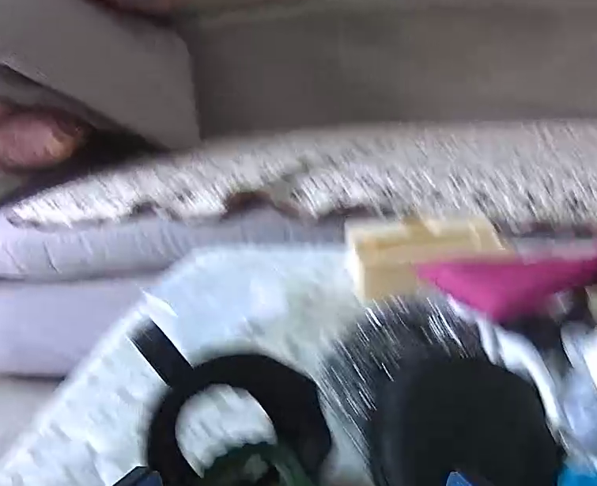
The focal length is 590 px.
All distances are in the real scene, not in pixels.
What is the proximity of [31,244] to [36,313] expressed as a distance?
111 mm

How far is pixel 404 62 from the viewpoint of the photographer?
1177 millimetres

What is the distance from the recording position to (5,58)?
32.88 inches

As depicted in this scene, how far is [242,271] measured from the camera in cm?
37.1

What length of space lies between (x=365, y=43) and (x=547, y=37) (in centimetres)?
37.8

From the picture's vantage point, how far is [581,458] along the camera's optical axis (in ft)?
0.511

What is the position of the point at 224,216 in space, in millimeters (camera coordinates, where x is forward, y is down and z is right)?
(714, -33, -88)

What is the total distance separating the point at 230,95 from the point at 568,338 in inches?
45.54

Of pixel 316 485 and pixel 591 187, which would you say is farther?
pixel 591 187

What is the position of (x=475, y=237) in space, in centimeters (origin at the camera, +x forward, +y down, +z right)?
(33.1, -0.5, 10.2)

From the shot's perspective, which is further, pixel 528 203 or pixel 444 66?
pixel 444 66

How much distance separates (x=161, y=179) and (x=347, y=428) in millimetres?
720

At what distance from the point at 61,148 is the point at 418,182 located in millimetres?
606

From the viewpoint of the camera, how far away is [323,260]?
37.7cm

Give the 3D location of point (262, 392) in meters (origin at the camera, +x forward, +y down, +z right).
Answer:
(0.186, 0.048, -0.012)

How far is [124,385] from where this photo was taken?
0.257m

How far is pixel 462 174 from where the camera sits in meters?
0.713

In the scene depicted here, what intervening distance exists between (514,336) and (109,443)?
160 mm

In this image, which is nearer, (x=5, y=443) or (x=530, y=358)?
(x=530, y=358)

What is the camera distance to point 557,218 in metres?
0.621

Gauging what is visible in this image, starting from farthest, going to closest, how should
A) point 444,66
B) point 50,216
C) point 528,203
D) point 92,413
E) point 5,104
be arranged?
point 444,66 > point 5,104 > point 50,216 > point 528,203 > point 92,413

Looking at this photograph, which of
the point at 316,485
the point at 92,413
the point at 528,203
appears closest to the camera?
the point at 316,485

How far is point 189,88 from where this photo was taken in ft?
3.887
